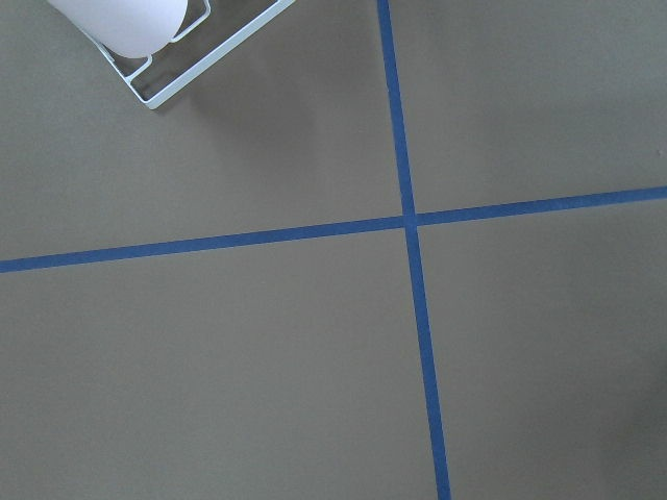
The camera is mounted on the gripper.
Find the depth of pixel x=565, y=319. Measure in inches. About 15.1 in.
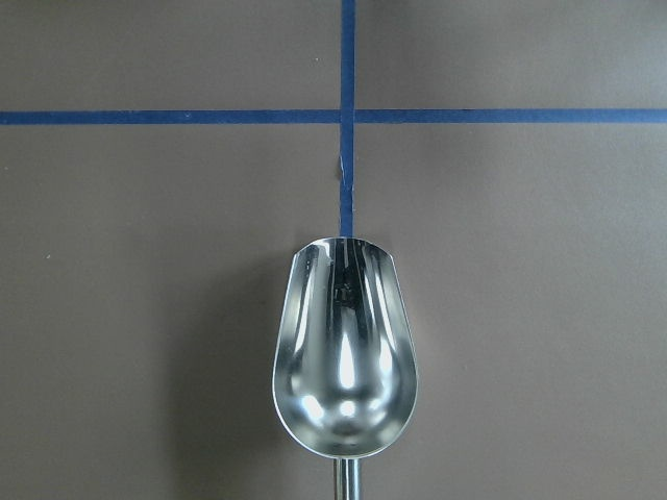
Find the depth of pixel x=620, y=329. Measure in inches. About 13.9 in.
